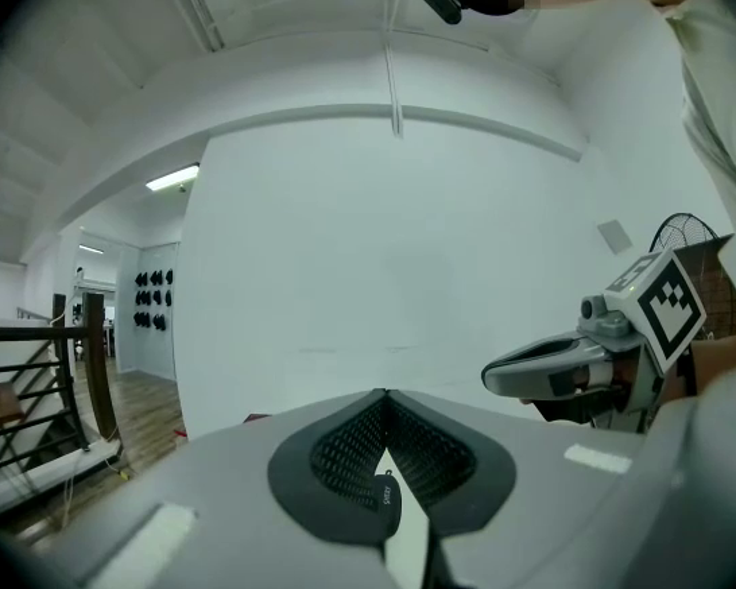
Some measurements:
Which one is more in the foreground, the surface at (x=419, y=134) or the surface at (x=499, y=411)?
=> the surface at (x=499, y=411)
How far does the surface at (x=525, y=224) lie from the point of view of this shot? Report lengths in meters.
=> 0.740 m
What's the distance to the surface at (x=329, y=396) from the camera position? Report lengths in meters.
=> 0.684 m
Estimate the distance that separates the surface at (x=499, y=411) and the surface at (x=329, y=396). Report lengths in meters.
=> 0.669 m
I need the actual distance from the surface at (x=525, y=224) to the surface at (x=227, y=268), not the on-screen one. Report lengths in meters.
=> 1.287 m
